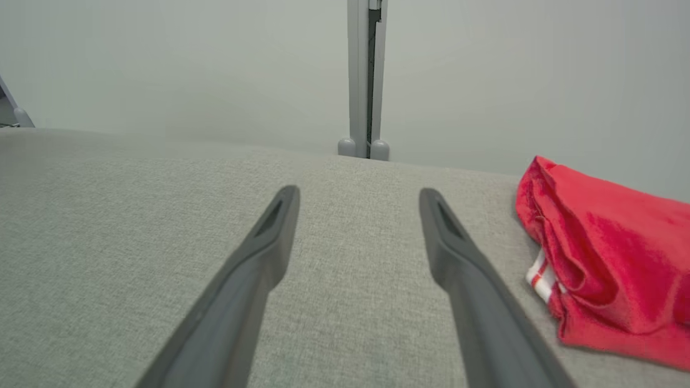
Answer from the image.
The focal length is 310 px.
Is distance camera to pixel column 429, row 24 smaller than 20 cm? No.
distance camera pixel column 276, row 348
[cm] 16.9
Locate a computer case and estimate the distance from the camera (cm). No computer case in view.
